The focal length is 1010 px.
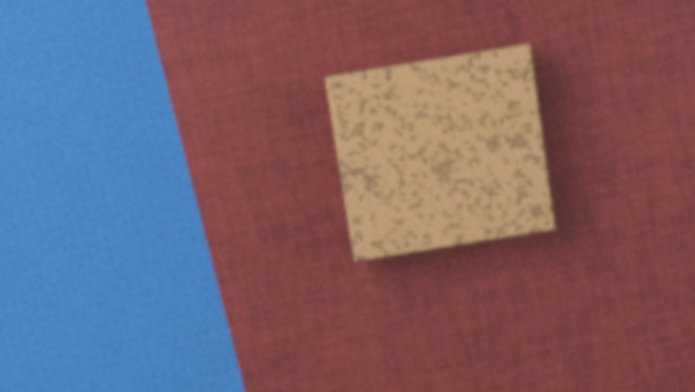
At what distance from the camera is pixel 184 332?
1.144 metres

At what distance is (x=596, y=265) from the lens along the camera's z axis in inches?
18.84

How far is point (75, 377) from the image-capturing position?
1148 mm

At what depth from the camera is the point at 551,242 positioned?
0.476 metres

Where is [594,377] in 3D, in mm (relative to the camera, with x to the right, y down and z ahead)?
(118, 87, 486)

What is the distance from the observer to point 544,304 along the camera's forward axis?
480 mm

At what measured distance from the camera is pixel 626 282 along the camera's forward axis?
0.480 metres

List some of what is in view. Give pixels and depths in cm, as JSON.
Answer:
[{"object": "box", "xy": [441, 152], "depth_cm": 44.7}]

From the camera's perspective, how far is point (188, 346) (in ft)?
3.761

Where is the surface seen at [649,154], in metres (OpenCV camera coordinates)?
(0.141, -0.019, 0.472)

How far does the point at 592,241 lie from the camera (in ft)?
1.564
